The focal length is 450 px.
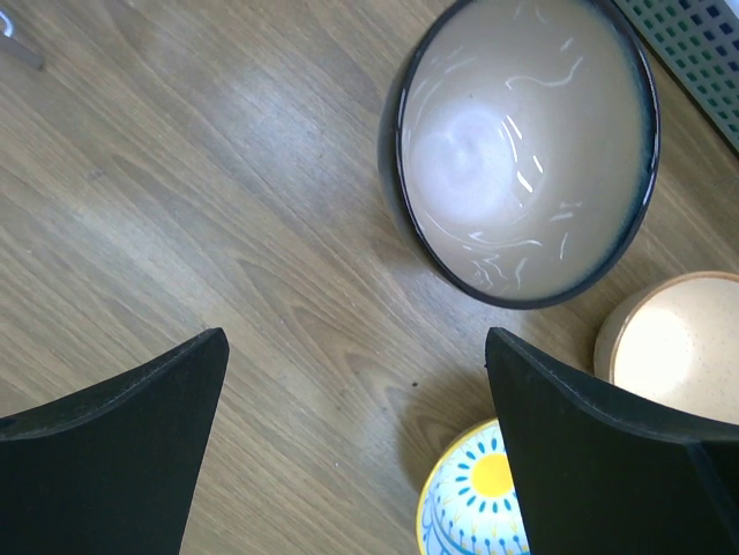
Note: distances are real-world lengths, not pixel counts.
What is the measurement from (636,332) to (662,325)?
0.018 meters

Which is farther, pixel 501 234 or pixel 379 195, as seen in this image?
pixel 379 195

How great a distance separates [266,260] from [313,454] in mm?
132

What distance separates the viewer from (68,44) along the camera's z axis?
0.879ft

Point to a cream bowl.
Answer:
(676, 340)

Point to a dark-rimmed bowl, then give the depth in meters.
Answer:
(525, 152), 0.205 meters

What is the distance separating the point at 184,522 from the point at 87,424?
0.054 metres

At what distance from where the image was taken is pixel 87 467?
0.077 metres

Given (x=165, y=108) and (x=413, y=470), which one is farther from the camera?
(x=413, y=470)

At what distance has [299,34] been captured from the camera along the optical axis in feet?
0.908

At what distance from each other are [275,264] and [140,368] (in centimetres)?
18.3

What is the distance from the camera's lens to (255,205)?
0.933 feet

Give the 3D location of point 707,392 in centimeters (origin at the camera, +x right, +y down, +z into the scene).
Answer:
(21.5, 7.2, 28.8)

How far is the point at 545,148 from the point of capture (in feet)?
0.662

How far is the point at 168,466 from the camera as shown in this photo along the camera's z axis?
106 mm

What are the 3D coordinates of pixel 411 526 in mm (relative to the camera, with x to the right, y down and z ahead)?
(27, 170, 311)

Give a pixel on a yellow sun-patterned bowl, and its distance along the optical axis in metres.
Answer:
(479, 498), 0.302 metres

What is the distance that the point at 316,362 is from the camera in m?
0.296

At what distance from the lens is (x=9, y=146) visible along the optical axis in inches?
10.67

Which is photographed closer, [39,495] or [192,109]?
[39,495]
